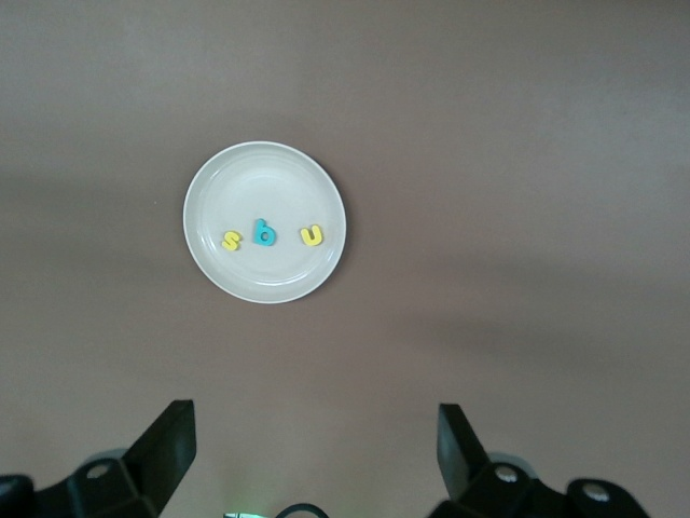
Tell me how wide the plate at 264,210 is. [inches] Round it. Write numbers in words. Eight inches
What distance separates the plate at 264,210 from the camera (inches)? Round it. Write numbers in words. Twenty-one inches
